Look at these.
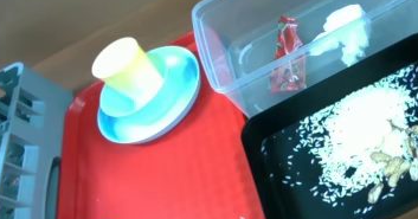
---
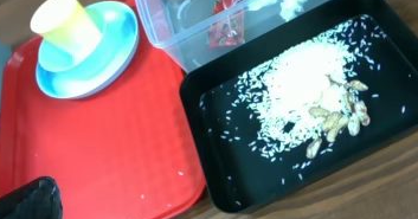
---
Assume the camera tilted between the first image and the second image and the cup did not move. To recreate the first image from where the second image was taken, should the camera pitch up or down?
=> up
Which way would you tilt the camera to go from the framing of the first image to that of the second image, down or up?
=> down
